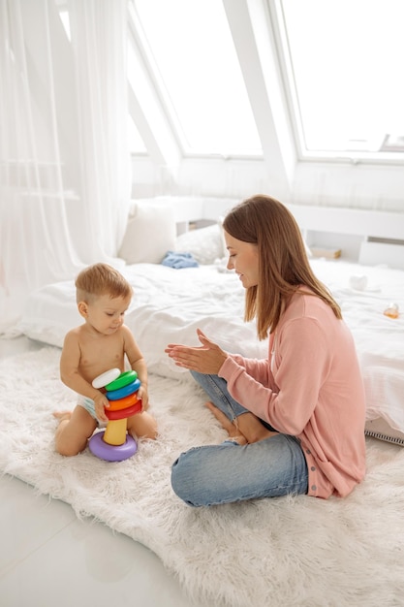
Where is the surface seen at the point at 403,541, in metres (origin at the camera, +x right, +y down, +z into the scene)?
(0.49, 0.57, 1.12)

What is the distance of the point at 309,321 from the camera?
1119 mm

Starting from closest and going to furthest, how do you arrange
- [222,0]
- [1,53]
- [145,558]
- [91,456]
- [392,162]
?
[145,558] < [91,456] < [1,53] < [222,0] < [392,162]

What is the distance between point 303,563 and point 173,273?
1.92 metres

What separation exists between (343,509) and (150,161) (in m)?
3.81

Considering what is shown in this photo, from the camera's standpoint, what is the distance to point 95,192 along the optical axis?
2.82 metres

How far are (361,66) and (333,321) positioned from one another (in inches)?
102

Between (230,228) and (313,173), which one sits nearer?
(230,228)

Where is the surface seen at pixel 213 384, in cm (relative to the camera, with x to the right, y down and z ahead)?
(4, 28, 163)

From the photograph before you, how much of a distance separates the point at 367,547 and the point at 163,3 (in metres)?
3.65

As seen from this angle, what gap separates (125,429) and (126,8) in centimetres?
251

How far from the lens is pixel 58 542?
44.6 inches

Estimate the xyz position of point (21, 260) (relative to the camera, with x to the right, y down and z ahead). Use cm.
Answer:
(-96, -23, 246)

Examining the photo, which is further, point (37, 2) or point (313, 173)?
point (313, 173)

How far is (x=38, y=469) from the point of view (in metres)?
1.35

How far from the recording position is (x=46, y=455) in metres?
1.43

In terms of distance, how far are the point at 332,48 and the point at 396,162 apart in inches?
35.4

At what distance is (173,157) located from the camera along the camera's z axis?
430 cm

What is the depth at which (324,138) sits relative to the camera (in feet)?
11.9

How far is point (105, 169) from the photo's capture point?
286 centimetres

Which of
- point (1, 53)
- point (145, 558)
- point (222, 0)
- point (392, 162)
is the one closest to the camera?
point (145, 558)

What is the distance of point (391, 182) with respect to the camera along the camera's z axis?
3.40m
